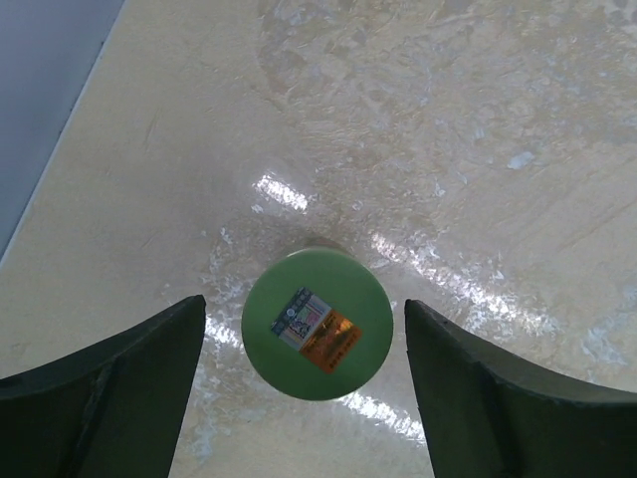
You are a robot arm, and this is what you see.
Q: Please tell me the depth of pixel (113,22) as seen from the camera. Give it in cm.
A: 22.7
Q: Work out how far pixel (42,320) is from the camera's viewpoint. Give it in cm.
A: 23.0
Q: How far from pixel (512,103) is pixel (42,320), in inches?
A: 12.2
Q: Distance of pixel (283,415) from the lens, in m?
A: 0.234
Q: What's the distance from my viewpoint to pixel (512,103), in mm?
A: 228
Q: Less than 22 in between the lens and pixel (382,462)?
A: Yes.
